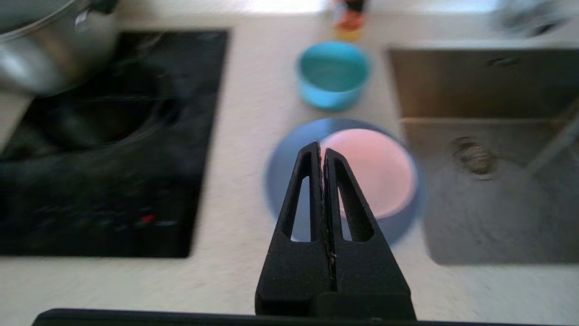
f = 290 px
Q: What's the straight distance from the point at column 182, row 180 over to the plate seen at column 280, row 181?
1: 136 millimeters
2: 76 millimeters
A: 1
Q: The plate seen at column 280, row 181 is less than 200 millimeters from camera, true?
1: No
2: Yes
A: 1
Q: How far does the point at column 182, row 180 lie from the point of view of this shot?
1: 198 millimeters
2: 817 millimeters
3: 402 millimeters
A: 3
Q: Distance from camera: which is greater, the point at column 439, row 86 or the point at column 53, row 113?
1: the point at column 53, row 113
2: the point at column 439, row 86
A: 2
